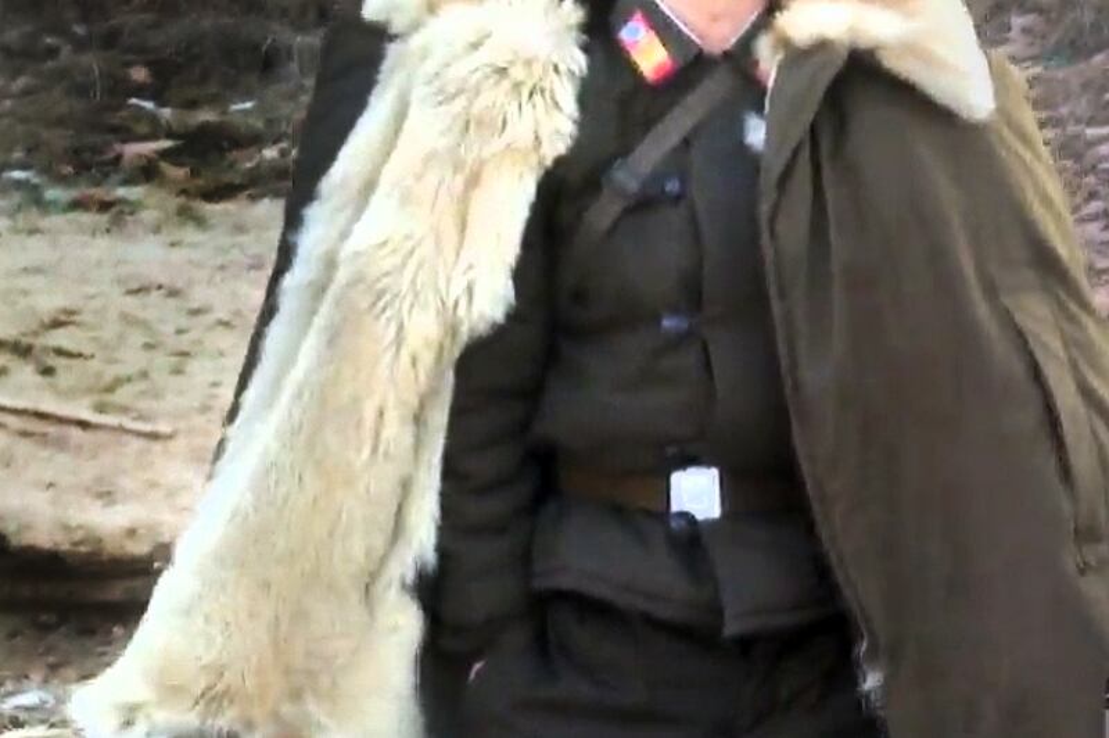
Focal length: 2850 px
The jacket sleeve at pixel column 491, row 468 and the leather belt at pixel column 659, row 490 are 16 centimeters apart.
The z-distance from the camera to the jacket sleeve at pixel column 491, row 468 is 264 centimeters.
Relative to the camera, the leather belt sits at a depth of 262 centimeters.
The collar badge sits 259 centimeters from the camera.
